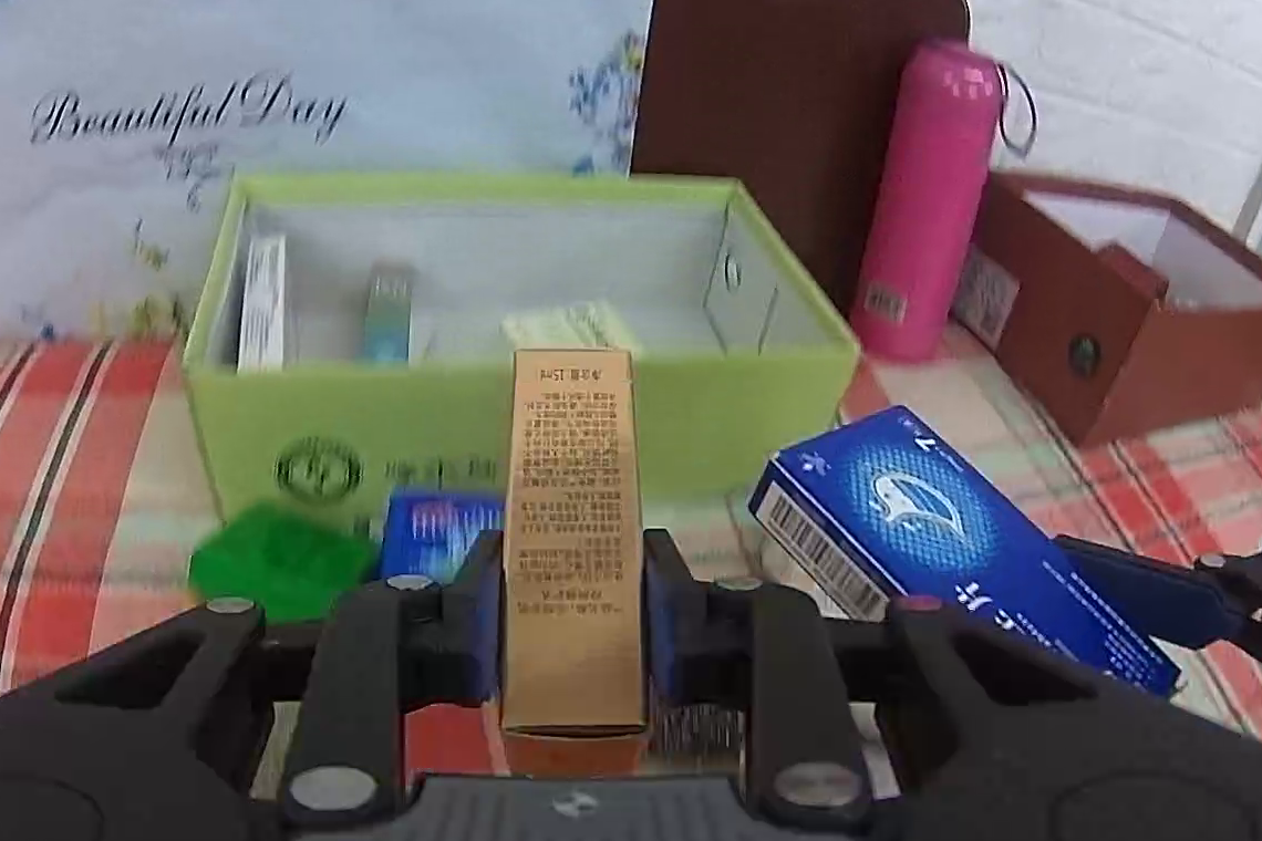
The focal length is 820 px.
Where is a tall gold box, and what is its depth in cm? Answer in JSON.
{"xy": [572, 497], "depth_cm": 14.1}
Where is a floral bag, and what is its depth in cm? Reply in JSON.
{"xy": [221, 99], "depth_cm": 37.6}
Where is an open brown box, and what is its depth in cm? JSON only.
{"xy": [1140, 309], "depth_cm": 39.0}
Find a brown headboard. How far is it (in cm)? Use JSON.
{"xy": [786, 65], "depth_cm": 43.7}
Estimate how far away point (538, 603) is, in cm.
12.8
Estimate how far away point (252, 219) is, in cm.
40.7
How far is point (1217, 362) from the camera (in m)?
0.437
